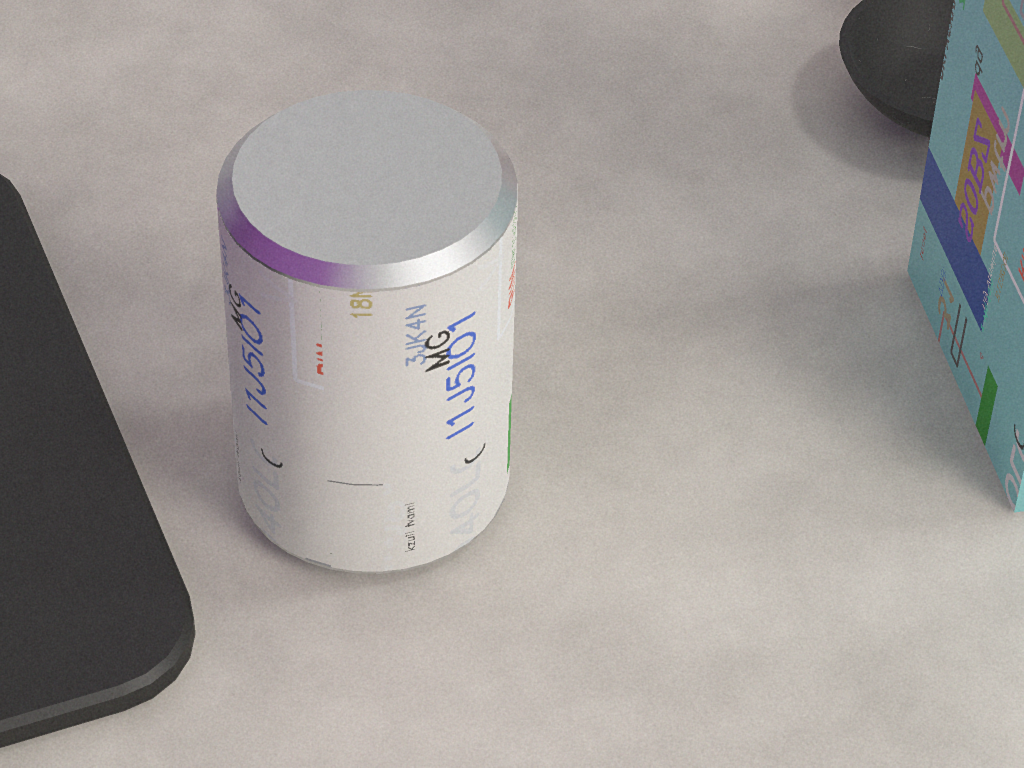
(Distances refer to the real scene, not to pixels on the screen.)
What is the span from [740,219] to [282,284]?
0.22 m

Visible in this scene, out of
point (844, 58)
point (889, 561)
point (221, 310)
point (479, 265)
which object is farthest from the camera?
point (844, 58)

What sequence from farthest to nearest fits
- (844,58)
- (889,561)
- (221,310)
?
1. (844,58)
2. (221,310)
3. (889,561)

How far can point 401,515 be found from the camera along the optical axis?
2.239 feet

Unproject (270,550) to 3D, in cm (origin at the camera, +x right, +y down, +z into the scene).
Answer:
(-6.4, 4.4, 70.7)

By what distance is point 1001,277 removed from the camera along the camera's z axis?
709 mm

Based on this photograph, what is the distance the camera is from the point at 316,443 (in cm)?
66.5

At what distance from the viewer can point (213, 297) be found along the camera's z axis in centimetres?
77.7

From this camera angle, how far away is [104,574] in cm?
68.7

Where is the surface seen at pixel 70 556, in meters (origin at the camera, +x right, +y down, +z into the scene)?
(-0.115, 0.045, 0.691)

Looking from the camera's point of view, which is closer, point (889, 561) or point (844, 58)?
point (889, 561)

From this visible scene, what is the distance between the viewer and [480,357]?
25.97 inches

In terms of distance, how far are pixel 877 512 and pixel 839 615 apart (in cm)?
3.9

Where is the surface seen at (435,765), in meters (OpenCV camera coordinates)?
(-0.019, 0.095, 0.658)

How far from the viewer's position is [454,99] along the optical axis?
84.5 cm

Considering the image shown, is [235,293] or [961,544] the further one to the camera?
[961,544]

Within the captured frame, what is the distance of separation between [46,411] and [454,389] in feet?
0.44

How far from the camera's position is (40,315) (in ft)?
2.48

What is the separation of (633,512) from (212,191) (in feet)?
0.59

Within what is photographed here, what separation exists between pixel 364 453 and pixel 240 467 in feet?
0.17

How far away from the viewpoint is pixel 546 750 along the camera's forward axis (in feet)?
2.17

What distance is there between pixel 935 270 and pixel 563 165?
0.13m
